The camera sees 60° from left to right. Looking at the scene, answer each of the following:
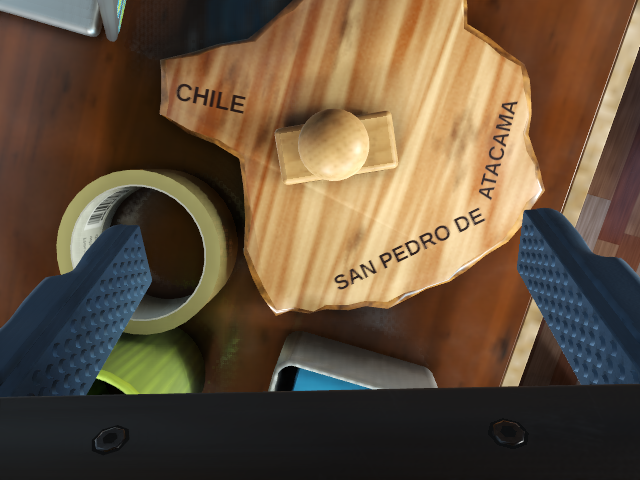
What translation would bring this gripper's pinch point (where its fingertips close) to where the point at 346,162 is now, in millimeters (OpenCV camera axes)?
(8, -35, 68)

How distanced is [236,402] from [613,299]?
0.082 metres

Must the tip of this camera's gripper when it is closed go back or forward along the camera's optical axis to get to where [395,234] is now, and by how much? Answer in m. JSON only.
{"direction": "forward", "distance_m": 0.144}

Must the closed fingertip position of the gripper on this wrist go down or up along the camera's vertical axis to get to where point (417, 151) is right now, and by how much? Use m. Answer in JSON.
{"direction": "up", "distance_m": 0.050}

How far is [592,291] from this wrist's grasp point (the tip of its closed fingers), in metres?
0.073

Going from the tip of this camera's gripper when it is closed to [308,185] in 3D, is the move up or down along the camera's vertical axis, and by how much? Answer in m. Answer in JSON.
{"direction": "up", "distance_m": 0.032}

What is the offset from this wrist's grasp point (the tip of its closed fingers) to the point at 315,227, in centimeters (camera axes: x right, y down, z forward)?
(-0.5, -0.9, 14.6)

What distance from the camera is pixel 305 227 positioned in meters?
0.310

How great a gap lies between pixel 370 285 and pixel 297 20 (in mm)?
150

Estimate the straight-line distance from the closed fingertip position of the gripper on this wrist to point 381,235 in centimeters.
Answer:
14.8

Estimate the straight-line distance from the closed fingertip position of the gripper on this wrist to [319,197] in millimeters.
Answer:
146

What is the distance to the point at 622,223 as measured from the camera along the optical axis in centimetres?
107.2

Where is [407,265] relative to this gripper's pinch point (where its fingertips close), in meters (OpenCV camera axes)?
(0.047, 0.012, 0.146)

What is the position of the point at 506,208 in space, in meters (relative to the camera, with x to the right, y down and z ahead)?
(0.103, -0.017, 0.303)

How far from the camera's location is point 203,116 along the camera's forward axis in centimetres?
30.5

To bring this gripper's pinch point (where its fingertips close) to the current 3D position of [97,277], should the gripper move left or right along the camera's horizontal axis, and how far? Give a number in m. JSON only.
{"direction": "left", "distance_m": 0.058}

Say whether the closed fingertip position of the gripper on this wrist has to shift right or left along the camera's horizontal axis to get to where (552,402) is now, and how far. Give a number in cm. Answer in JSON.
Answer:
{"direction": "right", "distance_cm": 2.8}

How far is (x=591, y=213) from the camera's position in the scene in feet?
3.519

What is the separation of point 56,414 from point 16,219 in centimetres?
33.0

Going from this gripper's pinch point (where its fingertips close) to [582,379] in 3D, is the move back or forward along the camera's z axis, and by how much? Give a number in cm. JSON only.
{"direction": "back", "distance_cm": 4.4}
